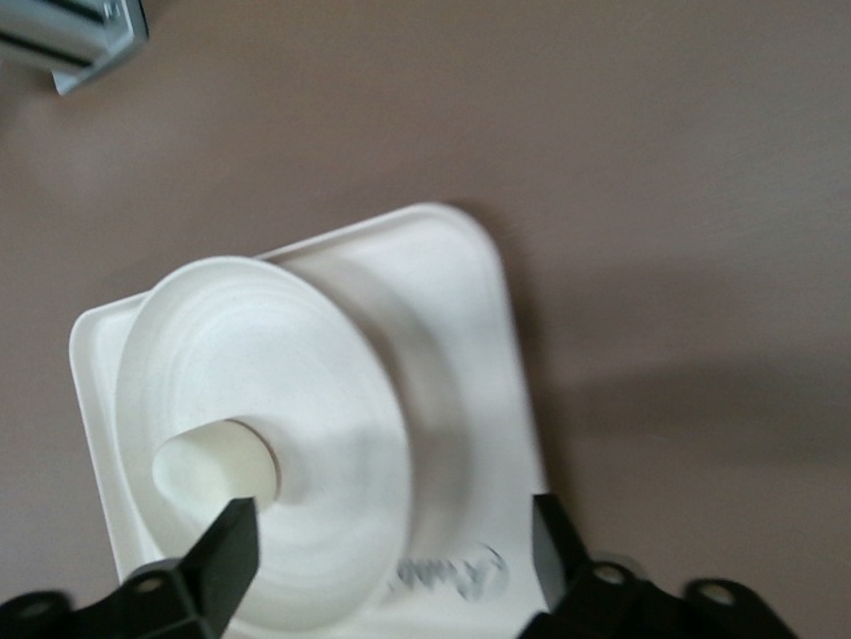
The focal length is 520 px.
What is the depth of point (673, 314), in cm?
19.2
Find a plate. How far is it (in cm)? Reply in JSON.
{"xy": [293, 385], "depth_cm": 27.2}
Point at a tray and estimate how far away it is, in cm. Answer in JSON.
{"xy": [466, 306], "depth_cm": 22.5}
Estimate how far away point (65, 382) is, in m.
0.371
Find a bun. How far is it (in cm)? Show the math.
Pixel: (213, 466)
Opposite edges: (156, 486), (274, 457)
Size in the image = sqrt((274 - 156)^2 + (486 - 457)^2) = 122 px
Physical size ≈ 6.2 cm
Depth = focal length * physical size / size in the image = 520 * 6.2 / 122 = 26.4 cm
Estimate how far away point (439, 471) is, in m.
0.240
